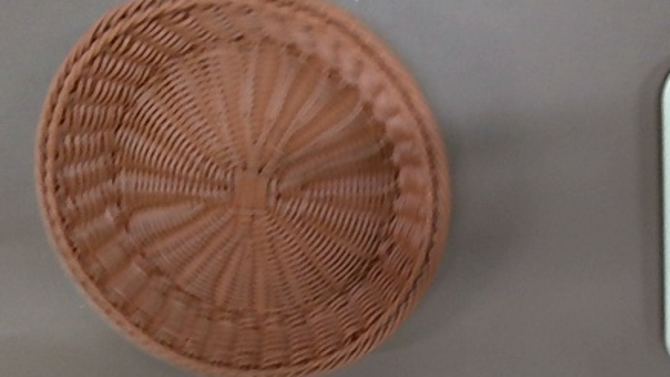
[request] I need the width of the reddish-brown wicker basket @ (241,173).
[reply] 28.9 centimetres.
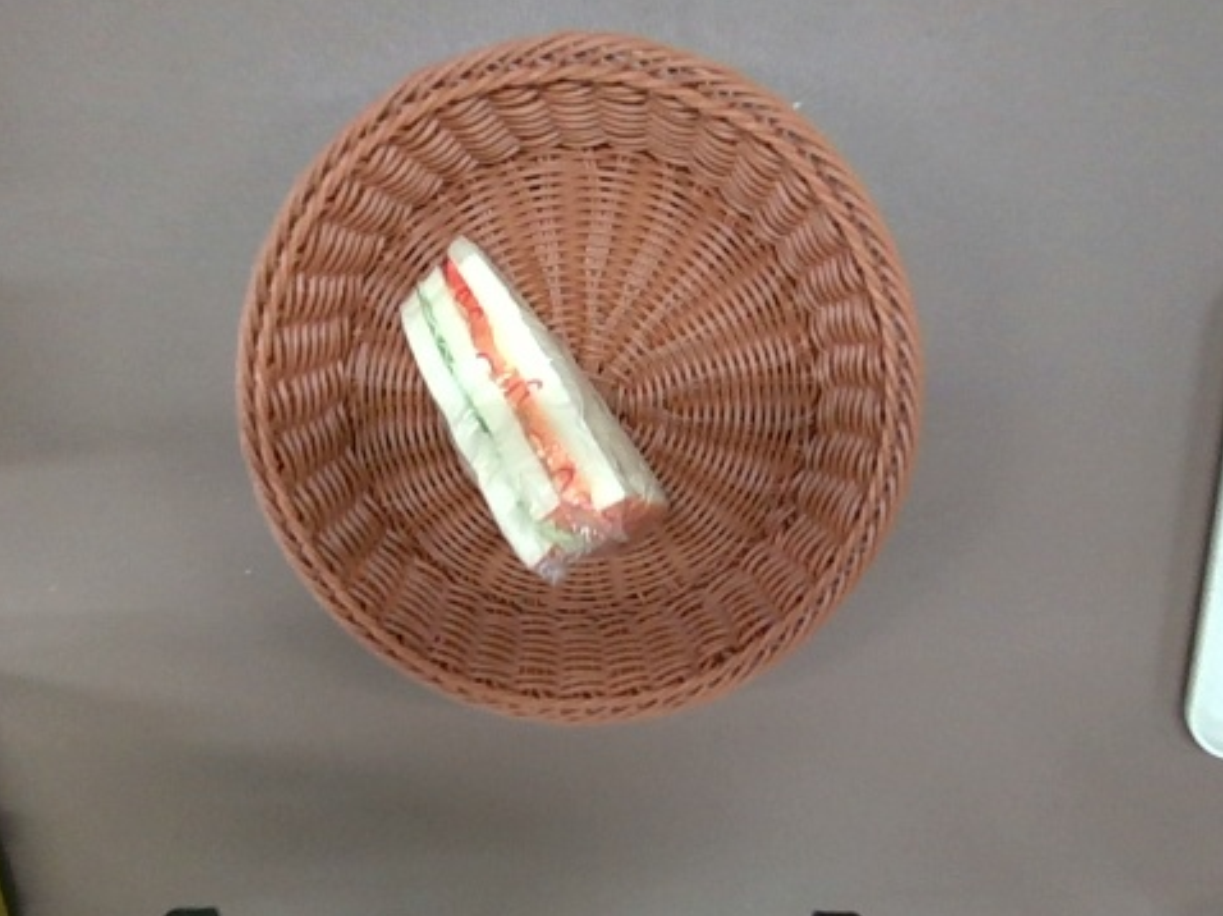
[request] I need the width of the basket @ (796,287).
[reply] 28.7 centimetres.
